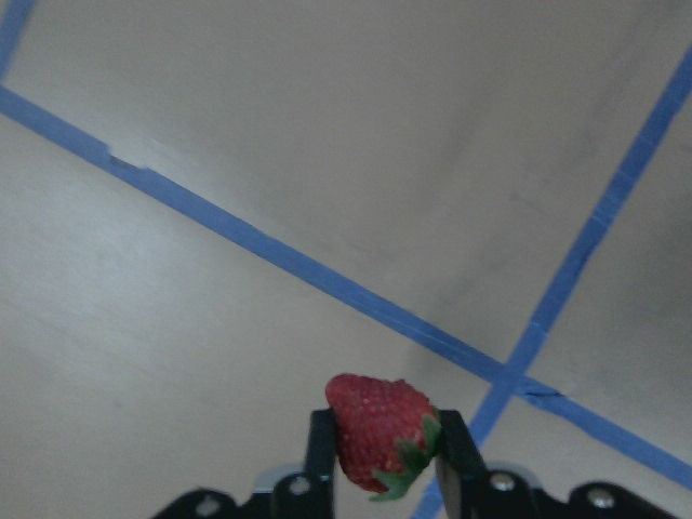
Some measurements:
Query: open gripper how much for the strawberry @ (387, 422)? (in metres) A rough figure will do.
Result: About 0.03 m, judging by the image.
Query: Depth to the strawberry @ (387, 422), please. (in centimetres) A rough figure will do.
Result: It's roughly 14 cm from the lens.
